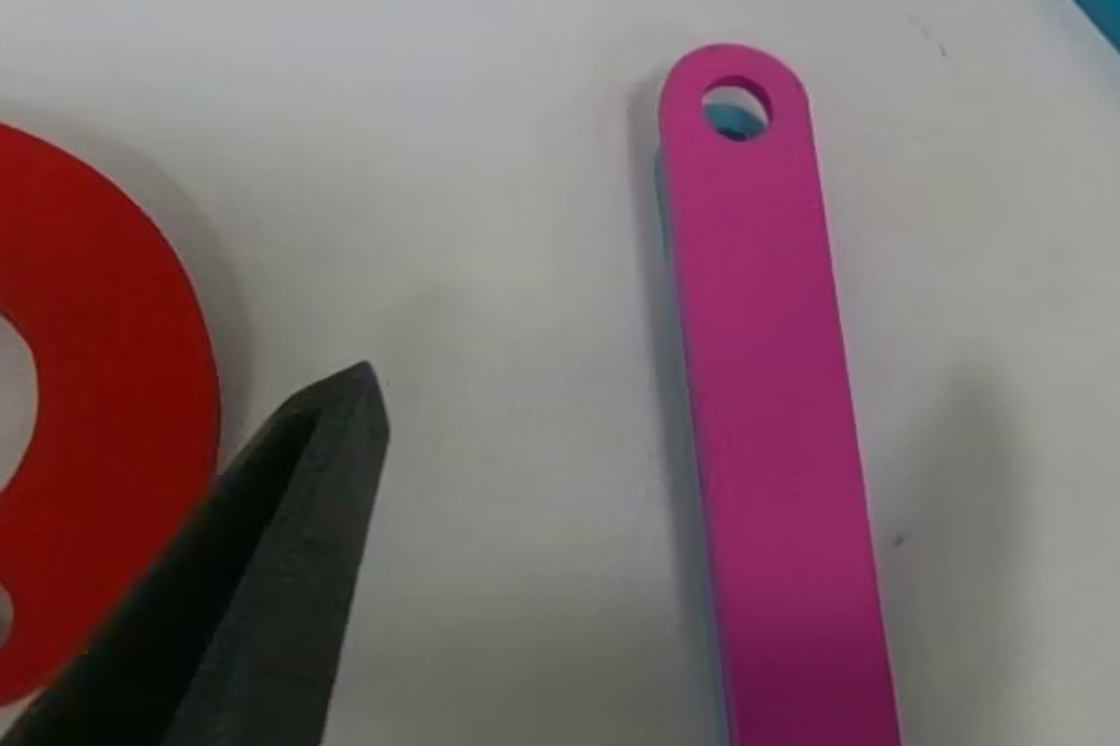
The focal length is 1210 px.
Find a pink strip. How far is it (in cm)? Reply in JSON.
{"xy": [786, 571], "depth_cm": 14.1}
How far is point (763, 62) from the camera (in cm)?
15.6
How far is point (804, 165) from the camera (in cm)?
15.5
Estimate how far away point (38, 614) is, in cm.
12.7
